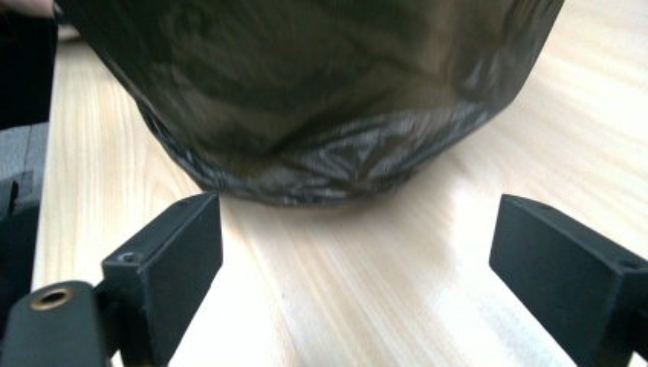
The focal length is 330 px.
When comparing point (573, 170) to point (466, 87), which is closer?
point (466, 87)

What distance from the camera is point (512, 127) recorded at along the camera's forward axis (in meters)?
0.225

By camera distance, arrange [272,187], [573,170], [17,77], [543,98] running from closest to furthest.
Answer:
[272,187]
[573,170]
[543,98]
[17,77]

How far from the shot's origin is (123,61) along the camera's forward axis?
4.78 inches

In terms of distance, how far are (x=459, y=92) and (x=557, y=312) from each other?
8.9cm

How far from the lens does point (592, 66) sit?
0.885ft

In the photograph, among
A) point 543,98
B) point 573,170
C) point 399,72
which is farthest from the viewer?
point 543,98

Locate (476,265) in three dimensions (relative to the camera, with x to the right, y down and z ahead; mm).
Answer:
(73, 39, 159)

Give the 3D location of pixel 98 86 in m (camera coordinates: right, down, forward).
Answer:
(-0.202, -0.087, 0.296)

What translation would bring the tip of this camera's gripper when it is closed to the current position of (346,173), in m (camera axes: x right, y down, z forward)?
(0.001, -0.011, 0.032)

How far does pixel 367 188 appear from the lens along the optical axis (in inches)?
5.97

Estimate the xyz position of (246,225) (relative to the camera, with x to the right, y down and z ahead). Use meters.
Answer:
(-0.042, 0.023, 0.183)

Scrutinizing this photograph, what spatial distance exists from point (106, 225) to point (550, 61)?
0.352 meters

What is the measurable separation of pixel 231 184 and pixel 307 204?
0.037 metres

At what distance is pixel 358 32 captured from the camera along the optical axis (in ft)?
0.352

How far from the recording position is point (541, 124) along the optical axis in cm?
22.5

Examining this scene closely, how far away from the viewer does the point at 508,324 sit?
0.140m

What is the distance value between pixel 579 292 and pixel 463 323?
0.082 meters

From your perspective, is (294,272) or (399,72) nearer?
(399,72)

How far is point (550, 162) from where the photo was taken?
20.0 centimetres

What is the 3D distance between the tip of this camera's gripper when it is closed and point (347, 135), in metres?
0.037

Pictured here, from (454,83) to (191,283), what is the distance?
0.117m

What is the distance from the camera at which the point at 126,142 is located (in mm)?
239

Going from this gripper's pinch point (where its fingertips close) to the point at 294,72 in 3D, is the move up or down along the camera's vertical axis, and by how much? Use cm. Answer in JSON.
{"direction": "up", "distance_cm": 4.5}

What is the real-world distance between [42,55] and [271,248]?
48.92 inches

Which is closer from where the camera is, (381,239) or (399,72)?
(399,72)

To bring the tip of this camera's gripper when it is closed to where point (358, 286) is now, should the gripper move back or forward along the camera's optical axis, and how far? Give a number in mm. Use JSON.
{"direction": "forward", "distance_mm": 43}
